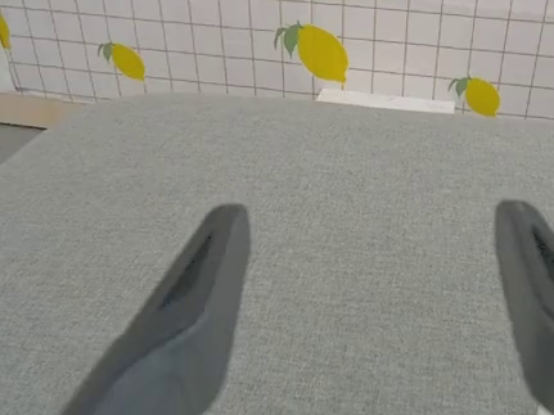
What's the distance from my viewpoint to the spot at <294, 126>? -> Its depth is about 462 millimeters.
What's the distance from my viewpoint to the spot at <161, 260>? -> Its depth is about 344 millimeters.
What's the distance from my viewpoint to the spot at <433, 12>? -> Its depth is about 908 millimeters.
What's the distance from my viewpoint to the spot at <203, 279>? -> Its depth is about 96 millimeters.
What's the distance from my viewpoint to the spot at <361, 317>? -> Its depth is about 294 millimeters.
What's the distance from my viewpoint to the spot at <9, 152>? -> Its depth is about 1186 millimeters.
